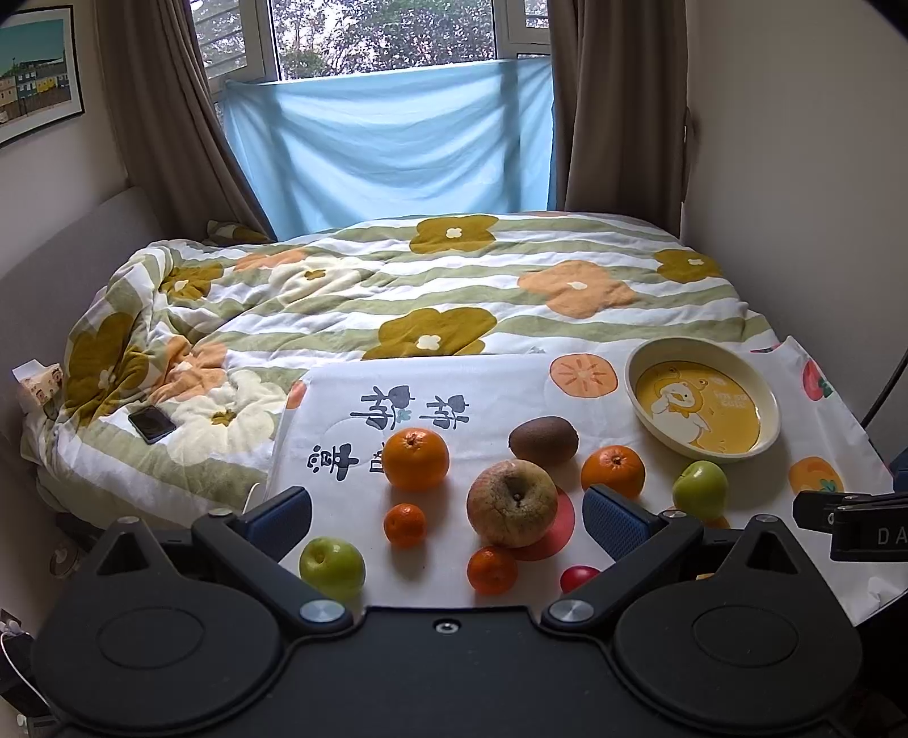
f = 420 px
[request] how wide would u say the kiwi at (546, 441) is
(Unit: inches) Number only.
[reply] 1.8
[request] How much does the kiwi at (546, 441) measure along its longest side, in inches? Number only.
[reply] 2.6
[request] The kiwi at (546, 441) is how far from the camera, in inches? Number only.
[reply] 15.2
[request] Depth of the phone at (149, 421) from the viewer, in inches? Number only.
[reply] 30.0
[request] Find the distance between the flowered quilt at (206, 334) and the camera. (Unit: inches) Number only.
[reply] 39.5
